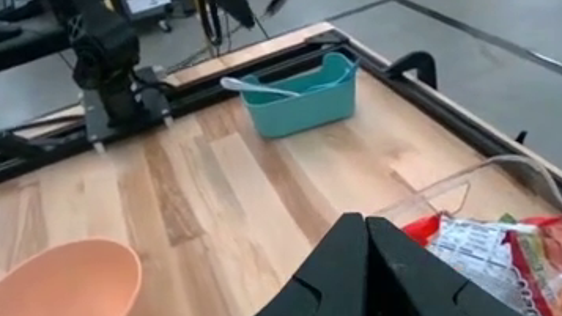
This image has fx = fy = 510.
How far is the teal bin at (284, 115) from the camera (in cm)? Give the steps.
Physical size ≈ 14.4 cm
Opposite edges: (248, 111), (354, 82)
Size in the image = √((354 − 248)² + (111 − 82)²) = 110 px
Depth = focal length × physical size / size in the image = 510 × 14.4 / 110 = 66.8 cm
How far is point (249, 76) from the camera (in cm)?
81.8
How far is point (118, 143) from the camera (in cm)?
76.4
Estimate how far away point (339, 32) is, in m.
0.919
